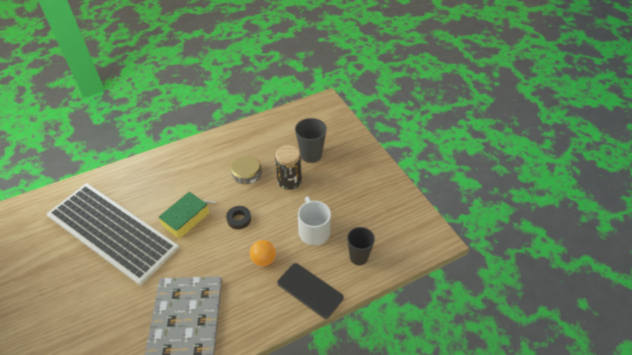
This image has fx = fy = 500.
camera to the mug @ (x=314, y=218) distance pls It's 1.30 metres away.
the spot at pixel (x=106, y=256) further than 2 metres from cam no
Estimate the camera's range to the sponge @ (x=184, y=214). I'd estimate 1.27 metres.
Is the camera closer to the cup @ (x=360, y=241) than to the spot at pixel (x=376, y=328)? yes
